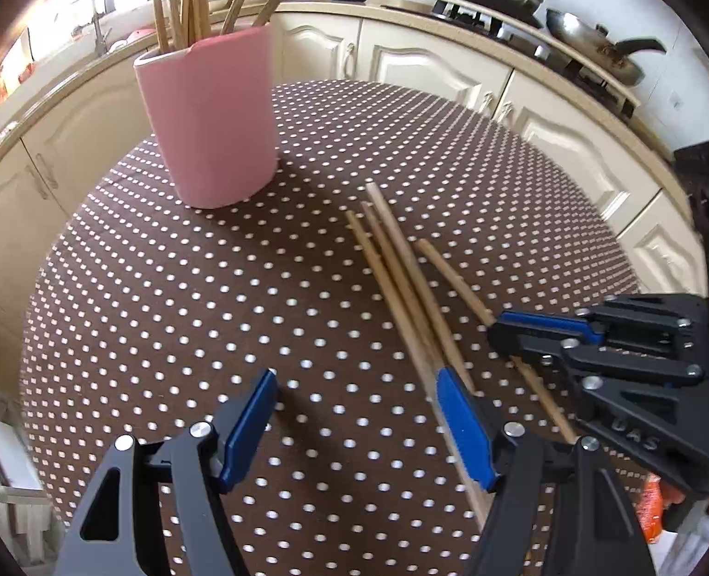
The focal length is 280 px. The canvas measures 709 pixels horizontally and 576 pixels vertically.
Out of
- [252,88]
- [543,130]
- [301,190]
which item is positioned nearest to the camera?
[252,88]

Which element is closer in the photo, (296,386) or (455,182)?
(296,386)

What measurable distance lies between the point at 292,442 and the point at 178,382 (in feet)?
0.194

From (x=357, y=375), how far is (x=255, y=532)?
85 mm

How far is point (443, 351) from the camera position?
0.129 metres

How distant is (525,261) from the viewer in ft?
0.537

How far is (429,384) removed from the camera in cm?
11.9

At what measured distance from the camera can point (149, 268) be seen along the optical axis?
0.134m

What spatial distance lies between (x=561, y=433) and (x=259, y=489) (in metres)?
0.153

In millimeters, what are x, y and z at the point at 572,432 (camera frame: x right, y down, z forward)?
(121, 79, 108)

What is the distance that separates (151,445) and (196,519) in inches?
1.54

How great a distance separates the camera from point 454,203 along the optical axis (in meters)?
0.181

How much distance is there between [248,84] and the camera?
4.25 inches

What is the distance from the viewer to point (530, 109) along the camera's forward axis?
0.407 m

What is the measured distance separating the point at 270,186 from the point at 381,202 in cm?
7.2

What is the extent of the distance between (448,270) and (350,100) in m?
0.216

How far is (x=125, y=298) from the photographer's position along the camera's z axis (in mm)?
123

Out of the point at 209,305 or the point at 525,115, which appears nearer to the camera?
the point at 209,305

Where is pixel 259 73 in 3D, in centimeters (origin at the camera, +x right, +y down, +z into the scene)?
(-4.8, -11.0, 10.9)

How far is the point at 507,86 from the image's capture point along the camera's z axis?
0.405 meters

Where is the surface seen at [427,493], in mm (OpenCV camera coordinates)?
(31, 86, 95)

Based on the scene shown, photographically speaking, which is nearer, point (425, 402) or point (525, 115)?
point (425, 402)

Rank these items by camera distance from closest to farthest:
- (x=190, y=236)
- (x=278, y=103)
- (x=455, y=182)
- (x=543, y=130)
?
(x=190, y=236), (x=455, y=182), (x=278, y=103), (x=543, y=130)
